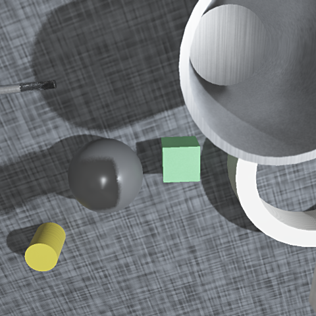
In the camera on the hand, the bolt is how much up or down from the gripper center line? No need to be exact.

up by 3 centimeters

In the camera on the hand, the cup is how much up or down from the gripper center line? No need to be exact.

up by 4 centimeters

Am I closer to the ball or to the block?

the ball

